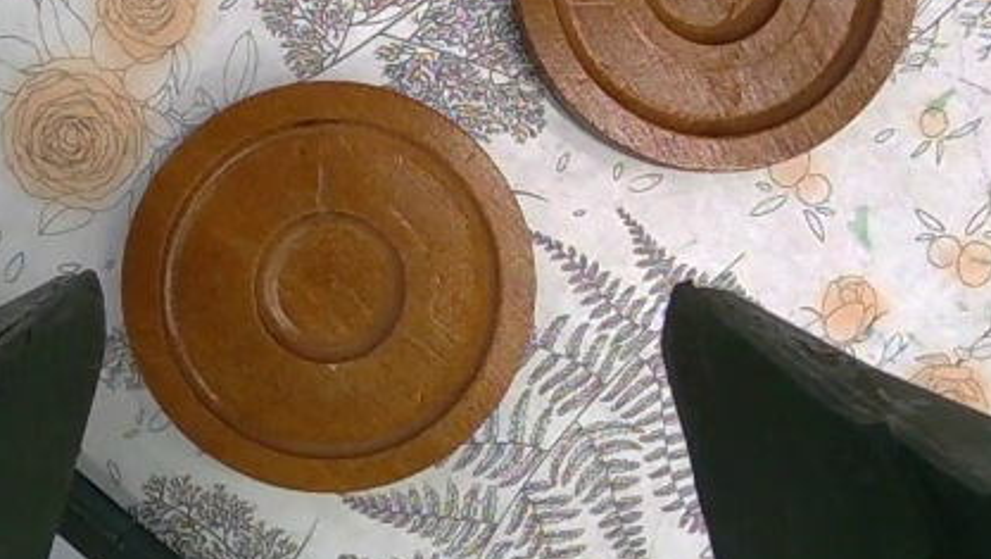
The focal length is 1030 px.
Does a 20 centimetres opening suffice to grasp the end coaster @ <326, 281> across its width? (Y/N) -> Y
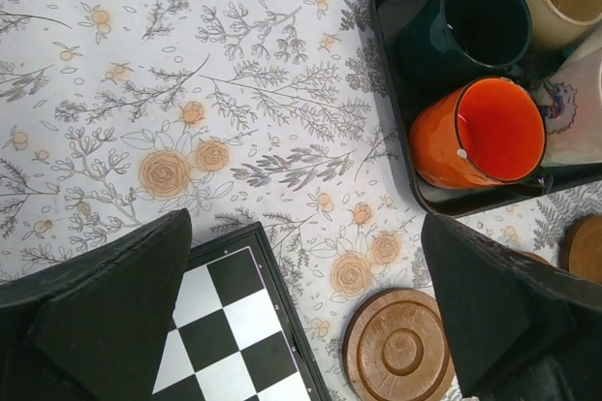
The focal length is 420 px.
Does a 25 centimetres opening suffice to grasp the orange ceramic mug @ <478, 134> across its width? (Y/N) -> Y
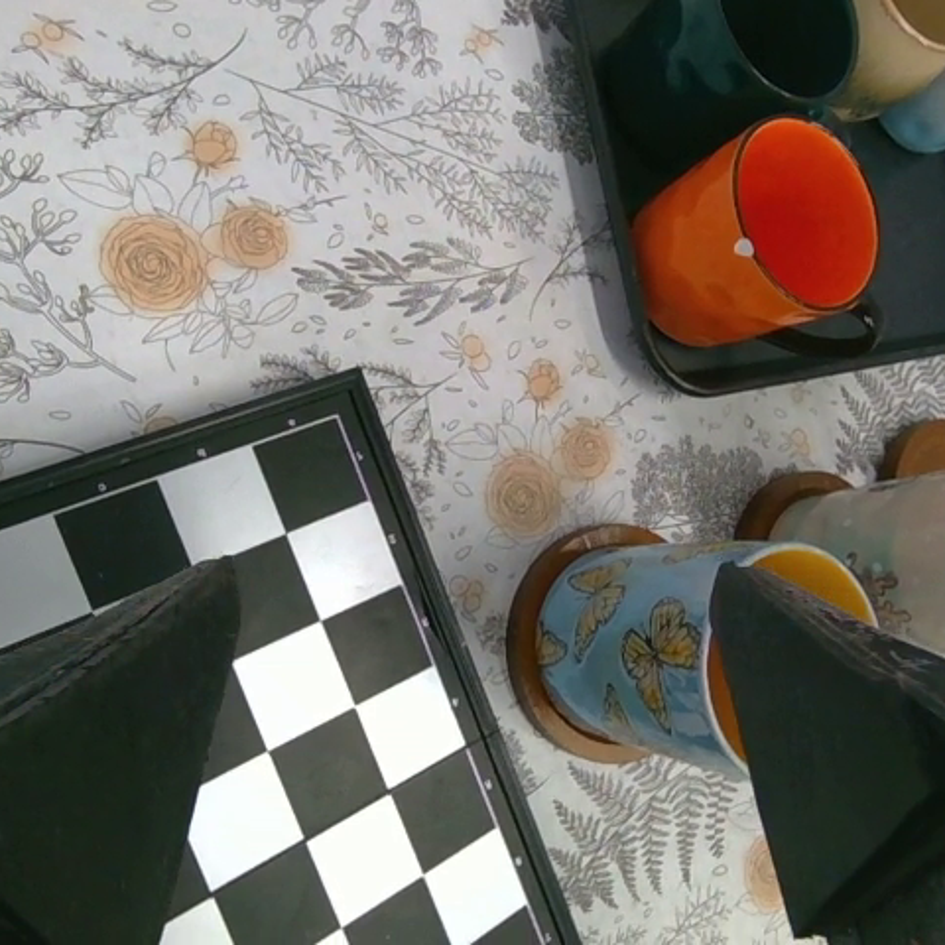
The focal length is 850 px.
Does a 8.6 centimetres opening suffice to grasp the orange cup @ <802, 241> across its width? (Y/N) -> N
